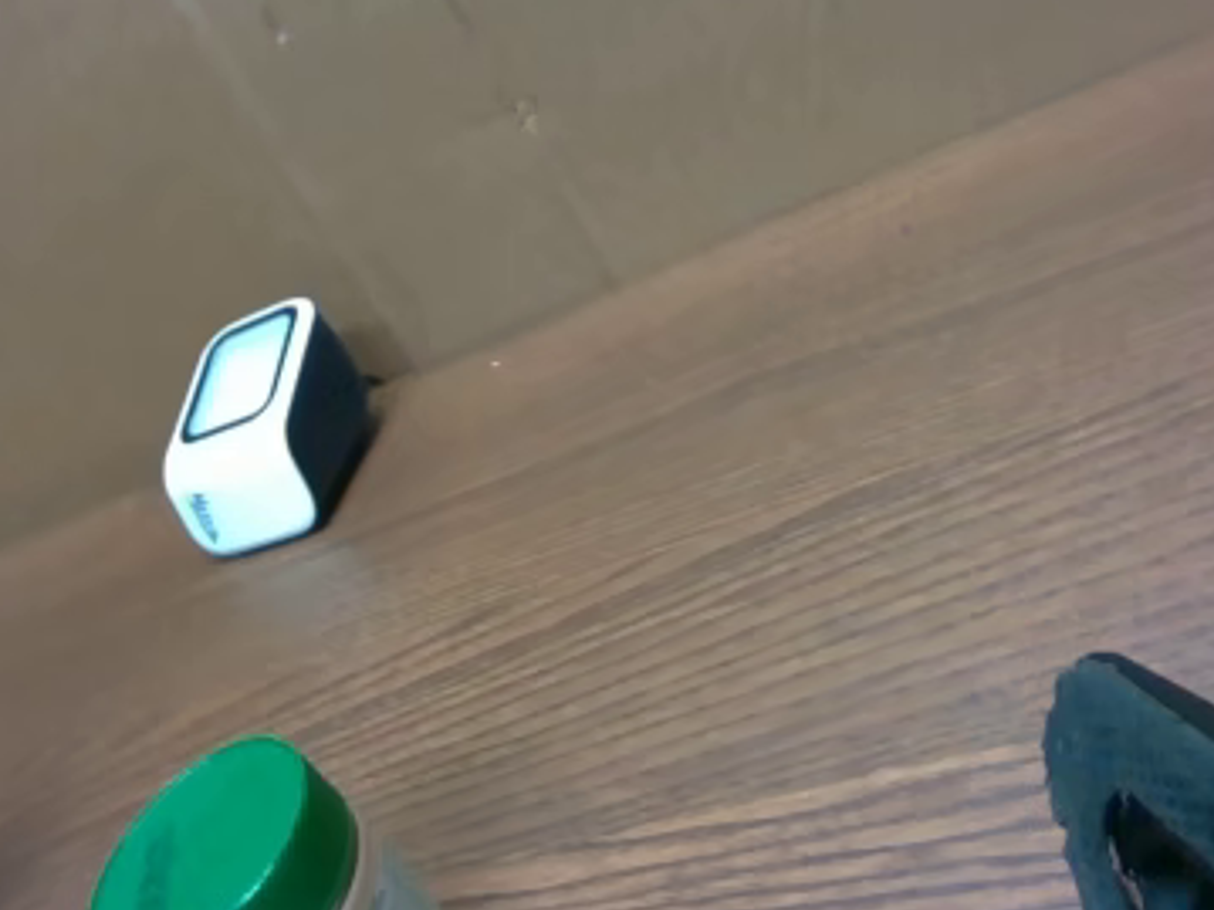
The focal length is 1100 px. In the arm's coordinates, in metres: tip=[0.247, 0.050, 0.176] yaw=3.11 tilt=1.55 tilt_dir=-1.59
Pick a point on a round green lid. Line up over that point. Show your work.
Round green lid: at (241, 844)
Going straight down, the gripper lands: below the image
Gap right in the image ≈ -0.144 m
Gap up in the image ≈ 0.114 m
Image right, in the arm's axes = (cos(yaw), sin(yaw)) = (cos(3.11), sin(3.11)) = (-1.000, 0.032)
Image up, in the arm's axes = (-sin(yaw), cos(yaw)) = (-0.032, -1.000)
Move = gap right × image right + gap up × image up = -0.144 × (-1.000, 0.032) + 0.114 × (-0.032, -1.000) = (0.140, -0.119) m
Goal = tip + move = (0.247, 0.050) + (0.140, -0.119) = (0.387, -0.069) m
Distance to move = √(0.140² + (-0.119)²) = 0.184 m
Lined up before moving (within 0.02 m)? 0.184 ≥ 0.02, so no
